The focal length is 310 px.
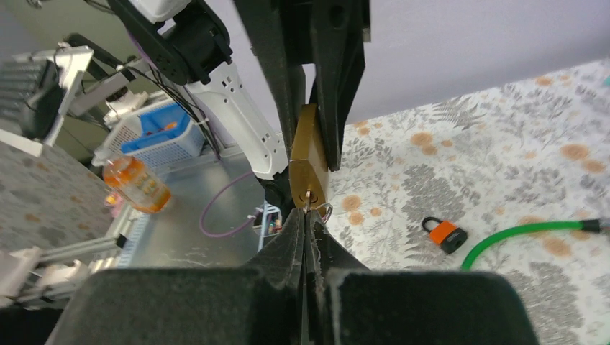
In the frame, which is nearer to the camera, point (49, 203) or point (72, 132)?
point (49, 203)

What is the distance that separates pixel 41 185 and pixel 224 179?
1722 mm

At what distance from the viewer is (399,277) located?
3.3cm

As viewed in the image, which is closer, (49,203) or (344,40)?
(344,40)

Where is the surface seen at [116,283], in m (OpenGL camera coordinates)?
(-0.020, -0.011, -0.033)

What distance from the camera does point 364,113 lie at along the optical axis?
846 millimetres

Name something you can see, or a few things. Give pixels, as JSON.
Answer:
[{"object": "key", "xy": [306, 207]}]

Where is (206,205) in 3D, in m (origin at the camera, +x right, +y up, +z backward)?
(-0.249, -0.072, -0.766)

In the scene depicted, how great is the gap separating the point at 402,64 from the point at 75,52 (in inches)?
26.16

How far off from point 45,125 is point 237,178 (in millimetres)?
396

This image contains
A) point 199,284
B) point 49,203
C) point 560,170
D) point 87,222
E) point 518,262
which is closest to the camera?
point 199,284

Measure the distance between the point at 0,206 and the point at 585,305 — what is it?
235.4 centimetres

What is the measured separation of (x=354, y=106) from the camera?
832 mm

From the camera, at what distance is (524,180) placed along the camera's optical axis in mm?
535

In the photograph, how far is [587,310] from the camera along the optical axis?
1.271ft

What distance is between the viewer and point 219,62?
42.6cm

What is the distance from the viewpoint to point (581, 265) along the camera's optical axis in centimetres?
42.2

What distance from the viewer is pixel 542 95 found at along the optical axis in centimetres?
65.4
